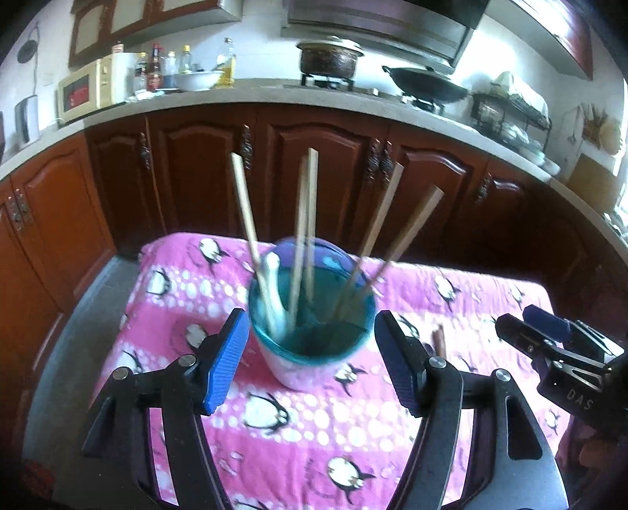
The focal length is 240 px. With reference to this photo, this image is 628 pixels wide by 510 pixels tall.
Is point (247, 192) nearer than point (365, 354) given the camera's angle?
No

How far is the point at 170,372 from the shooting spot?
0.067 m

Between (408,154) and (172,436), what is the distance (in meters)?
0.805

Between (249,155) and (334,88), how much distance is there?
0.437 m

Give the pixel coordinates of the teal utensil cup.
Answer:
(309, 341)

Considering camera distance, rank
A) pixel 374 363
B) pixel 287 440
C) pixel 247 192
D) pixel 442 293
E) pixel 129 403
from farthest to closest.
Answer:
pixel 247 192
pixel 442 293
pixel 374 363
pixel 287 440
pixel 129 403

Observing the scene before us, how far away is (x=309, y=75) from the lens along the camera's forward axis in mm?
744

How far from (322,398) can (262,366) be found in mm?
83

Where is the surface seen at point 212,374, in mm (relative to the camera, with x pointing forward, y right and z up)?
(72, -34, -40)

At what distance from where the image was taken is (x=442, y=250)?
0.894m

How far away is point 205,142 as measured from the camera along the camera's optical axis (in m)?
0.666

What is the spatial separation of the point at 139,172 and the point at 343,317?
91.8 centimetres

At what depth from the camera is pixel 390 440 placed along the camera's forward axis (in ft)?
0.688

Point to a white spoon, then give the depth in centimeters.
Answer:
(272,290), 23.3 centimeters

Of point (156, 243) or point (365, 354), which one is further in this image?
point (156, 243)

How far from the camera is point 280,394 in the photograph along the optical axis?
250 mm

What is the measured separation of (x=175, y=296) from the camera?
1.040 ft

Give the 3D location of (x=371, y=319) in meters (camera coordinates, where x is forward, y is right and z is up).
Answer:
(0.209, 0.055, -0.057)

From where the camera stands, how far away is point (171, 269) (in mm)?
339

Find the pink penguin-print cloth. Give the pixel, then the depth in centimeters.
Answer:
(314, 423), 22.5 centimeters
